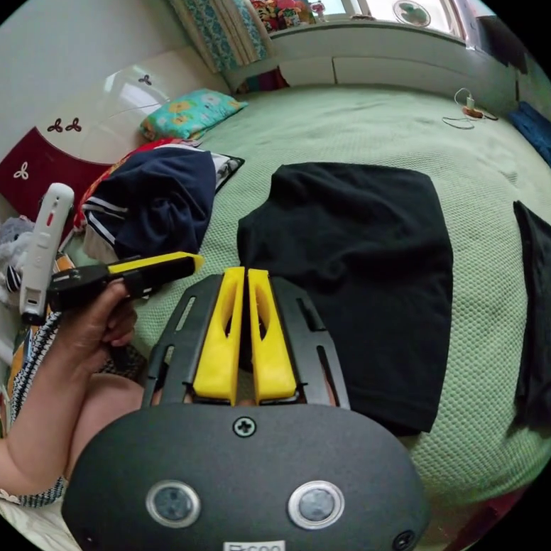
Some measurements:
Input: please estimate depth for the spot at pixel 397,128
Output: 43.7 centimeters
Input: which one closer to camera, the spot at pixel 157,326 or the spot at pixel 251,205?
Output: the spot at pixel 157,326
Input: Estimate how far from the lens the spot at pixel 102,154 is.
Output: 62.1 centimeters
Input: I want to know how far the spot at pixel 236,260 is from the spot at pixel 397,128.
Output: 61.5 centimeters
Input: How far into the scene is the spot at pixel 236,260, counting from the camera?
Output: 32.1 centimeters
